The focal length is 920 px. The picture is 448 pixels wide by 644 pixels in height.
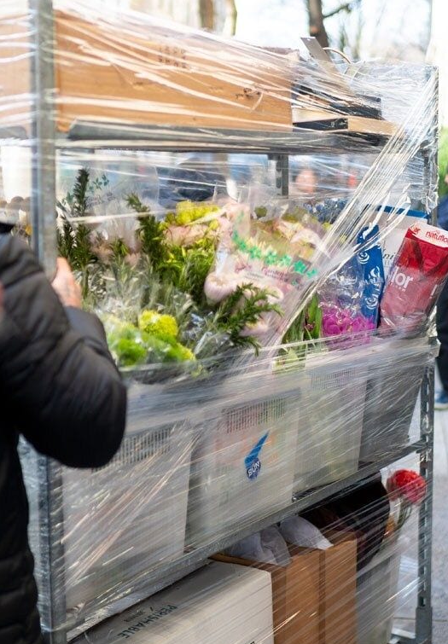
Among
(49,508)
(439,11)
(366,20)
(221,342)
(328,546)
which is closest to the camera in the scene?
(49,508)

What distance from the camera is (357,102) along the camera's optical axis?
251 cm

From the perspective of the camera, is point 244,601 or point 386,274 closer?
point 244,601

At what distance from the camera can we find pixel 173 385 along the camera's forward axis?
1867mm

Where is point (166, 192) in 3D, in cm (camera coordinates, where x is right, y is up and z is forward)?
(-15, 33, 236)

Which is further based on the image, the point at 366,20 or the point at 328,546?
the point at 366,20

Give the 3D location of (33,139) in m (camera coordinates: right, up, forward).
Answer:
(-0.33, 0.32, 1.61)

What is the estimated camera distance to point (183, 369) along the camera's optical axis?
1.87m

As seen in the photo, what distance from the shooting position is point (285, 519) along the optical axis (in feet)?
8.33

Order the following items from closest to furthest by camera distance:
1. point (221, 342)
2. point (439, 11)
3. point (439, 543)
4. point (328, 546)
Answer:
point (221, 342) → point (328, 546) → point (439, 543) → point (439, 11)

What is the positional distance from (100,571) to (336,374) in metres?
0.88

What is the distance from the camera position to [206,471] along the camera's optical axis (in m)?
2.01

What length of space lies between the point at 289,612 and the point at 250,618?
18cm

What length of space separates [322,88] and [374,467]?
1.05 metres

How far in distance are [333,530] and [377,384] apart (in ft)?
1.42

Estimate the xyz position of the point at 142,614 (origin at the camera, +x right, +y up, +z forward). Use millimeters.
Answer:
(-184, -656, 2063)

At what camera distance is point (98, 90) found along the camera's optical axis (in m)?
1.71

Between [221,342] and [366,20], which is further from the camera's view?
[366,20]

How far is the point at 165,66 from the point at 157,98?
8 cm

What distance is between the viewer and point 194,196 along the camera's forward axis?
2439 mm

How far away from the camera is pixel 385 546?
2742 millimetres

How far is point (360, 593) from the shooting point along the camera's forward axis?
2.64m

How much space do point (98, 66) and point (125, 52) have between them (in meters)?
0.09
